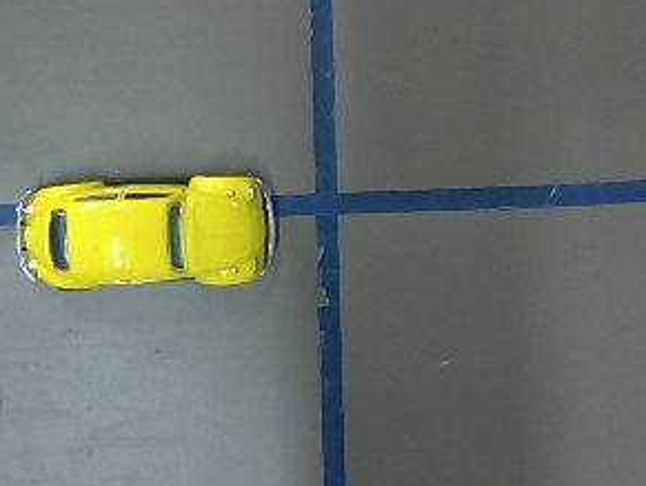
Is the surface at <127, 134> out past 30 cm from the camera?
Yes
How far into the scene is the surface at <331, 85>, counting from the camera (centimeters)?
46.1 cm
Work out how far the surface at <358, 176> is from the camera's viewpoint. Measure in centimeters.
46.7 cm
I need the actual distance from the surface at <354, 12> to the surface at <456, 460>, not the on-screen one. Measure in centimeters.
21.0 cm
